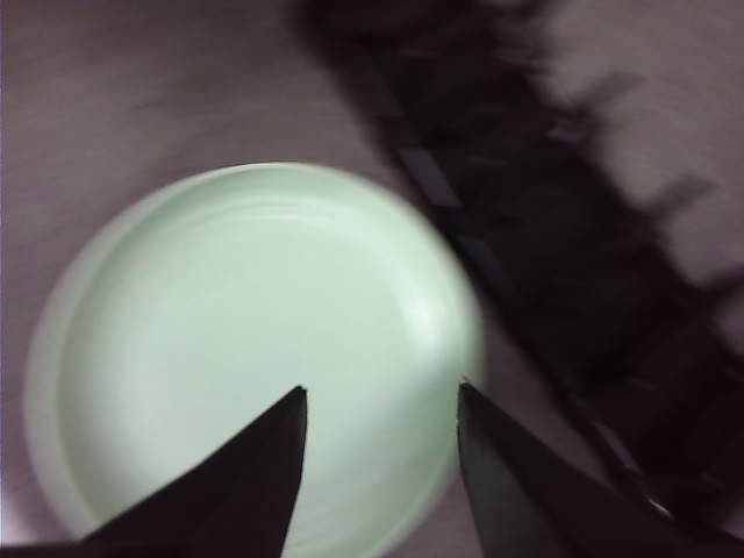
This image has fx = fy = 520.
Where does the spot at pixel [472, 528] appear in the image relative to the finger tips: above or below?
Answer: below
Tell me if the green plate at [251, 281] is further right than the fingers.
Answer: no
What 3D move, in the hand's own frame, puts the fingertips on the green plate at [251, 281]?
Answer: 2.8 inches to the left, then 1.3 inches down, then 6.3 inches forward
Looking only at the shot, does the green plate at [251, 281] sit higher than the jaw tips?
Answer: yes
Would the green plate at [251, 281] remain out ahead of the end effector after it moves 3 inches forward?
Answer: yes
